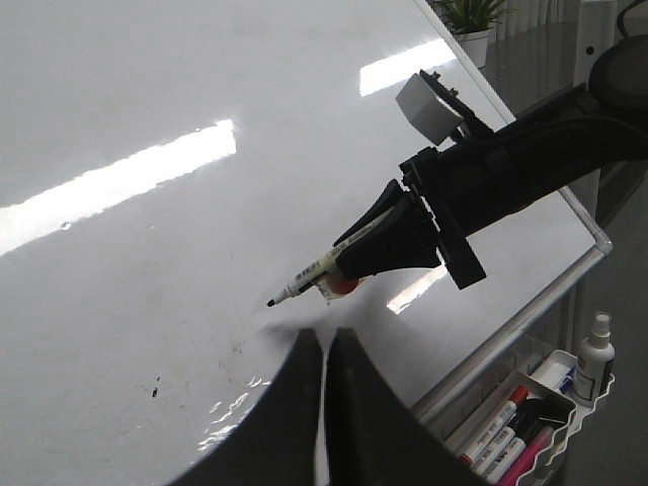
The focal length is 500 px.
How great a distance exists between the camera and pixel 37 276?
1.142 ft

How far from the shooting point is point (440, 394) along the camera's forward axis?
0.447m

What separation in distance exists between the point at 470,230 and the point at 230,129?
245mm

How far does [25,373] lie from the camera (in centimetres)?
32.3

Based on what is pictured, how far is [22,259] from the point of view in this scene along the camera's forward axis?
13.72 inches

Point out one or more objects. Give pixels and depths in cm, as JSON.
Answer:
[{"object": "small spray bottle", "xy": [593, 350], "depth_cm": 63.6}, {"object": "board", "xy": [153, 253], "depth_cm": 38.9}, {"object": "marker", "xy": [309, 279], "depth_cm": 37.2}]

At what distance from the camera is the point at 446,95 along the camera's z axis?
29.5 centimetres

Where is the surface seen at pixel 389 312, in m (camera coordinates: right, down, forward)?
(0.059, 0.082, 0.457)

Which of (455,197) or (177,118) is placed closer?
(455,197)

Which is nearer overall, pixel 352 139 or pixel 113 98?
pixel 113 98

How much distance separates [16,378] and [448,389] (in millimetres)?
338

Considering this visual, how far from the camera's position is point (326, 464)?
0.338 feet

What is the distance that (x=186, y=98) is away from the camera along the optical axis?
1.510ft

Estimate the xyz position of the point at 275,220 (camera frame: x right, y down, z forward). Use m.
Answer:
(-0.044, -0.002, 0.447)

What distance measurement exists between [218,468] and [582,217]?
2.233 feet

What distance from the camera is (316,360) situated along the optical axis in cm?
9.4

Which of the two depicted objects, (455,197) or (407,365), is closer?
(455,197)

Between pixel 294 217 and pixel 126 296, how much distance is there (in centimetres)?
15.8
